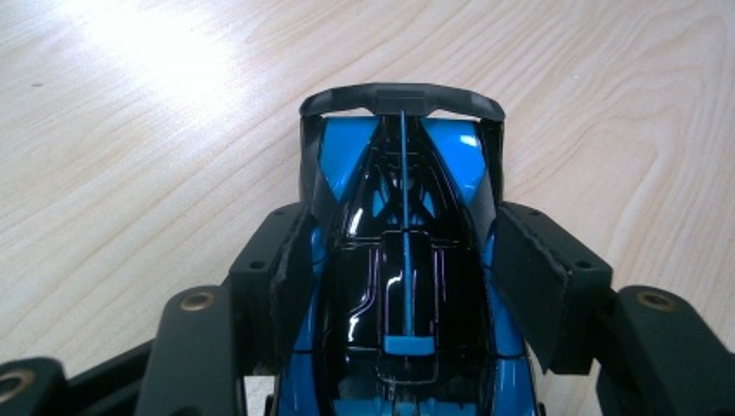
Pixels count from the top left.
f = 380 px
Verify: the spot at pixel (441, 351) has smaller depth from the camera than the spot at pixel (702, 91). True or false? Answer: True.
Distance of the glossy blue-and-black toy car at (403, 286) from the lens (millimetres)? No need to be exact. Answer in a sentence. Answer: It's roughly 84 mm from the lens.
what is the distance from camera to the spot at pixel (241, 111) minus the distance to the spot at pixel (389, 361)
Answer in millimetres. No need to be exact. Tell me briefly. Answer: About 91 mm further away.
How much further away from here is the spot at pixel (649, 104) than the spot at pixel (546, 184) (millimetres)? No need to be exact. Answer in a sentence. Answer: The gap is 26 mm.
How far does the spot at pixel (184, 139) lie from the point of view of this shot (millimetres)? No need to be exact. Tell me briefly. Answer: Close to 160 mm.
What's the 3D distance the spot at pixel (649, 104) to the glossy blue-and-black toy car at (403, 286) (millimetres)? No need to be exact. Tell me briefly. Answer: Around 171 mm.
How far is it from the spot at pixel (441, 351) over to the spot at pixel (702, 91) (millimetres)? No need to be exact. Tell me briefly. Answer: About 202 mm, straight-line.
